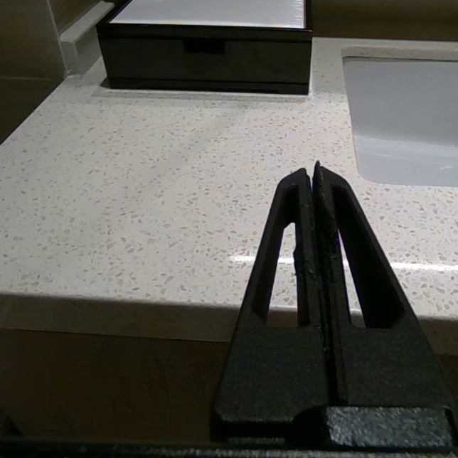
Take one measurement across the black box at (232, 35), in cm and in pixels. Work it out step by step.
Actual size ≈ 21.2 cm
Endpoints: (99, 41), (311, 32)
Size in pixels = √((311 - 99)² + (41 - 32)²) = 212 px
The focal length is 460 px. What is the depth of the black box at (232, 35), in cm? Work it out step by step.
Distance from the camera = focal length · actual size / size in pixels = 460 · 21.2 / 212 = 46.0 cm
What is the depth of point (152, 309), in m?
0.283
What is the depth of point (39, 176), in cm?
37.5
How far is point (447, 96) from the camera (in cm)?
62.7
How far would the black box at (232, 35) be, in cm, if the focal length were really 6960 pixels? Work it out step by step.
Distance from the camera = focal length · actual size / size in pixels = 6960 · 21.2 / 212 = 696.0 cm
